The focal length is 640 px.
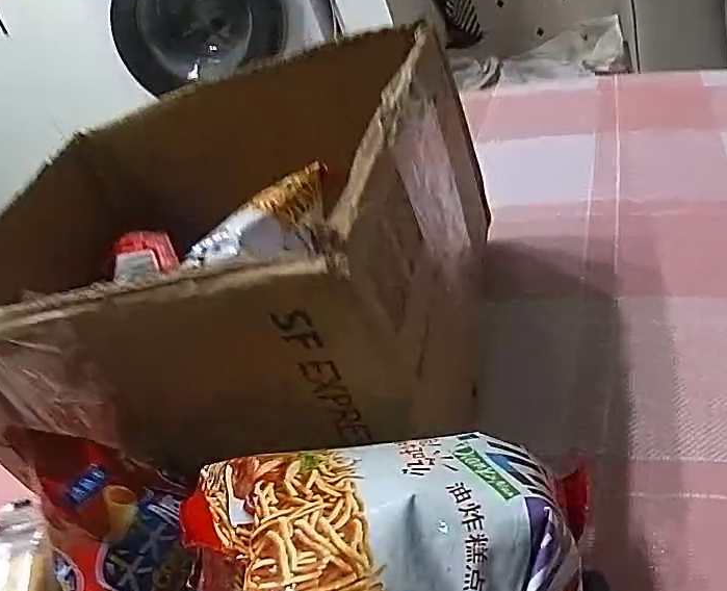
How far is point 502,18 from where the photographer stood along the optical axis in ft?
7.759

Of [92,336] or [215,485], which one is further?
[92,336]

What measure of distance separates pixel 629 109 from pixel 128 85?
2088 mm

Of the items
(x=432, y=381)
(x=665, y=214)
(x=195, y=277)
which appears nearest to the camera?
(x=195, y=277)

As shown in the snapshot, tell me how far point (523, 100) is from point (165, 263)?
11.95 inches

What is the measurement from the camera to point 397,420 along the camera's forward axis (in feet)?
0.563

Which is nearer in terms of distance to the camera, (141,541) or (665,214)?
(141,541)

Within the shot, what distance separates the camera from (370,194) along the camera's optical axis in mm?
163

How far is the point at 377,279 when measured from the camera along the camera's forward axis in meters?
0.158

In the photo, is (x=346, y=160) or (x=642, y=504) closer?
(x=642, y=504)

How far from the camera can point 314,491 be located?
0.330 ft

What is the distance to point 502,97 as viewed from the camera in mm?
494

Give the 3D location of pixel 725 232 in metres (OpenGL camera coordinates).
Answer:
(0.180, 0.039, -0.286)

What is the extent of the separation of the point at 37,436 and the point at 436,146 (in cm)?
17.2

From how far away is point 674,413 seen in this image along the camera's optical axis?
0.703 ft

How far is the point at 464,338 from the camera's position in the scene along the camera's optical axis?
0.780ft

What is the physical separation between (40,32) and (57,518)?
2.441 metres

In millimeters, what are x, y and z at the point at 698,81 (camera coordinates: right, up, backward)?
(253, 180, -434)

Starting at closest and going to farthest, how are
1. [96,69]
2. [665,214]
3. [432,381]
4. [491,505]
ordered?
[491,505] → [432,381] → [665,214] → [96,69]

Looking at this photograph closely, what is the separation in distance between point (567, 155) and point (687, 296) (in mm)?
157

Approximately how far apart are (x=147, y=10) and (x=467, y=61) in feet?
3.569

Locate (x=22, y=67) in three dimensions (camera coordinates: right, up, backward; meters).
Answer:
(-1.336, 0.966, -2.171)

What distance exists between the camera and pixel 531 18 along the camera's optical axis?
7.619 feet
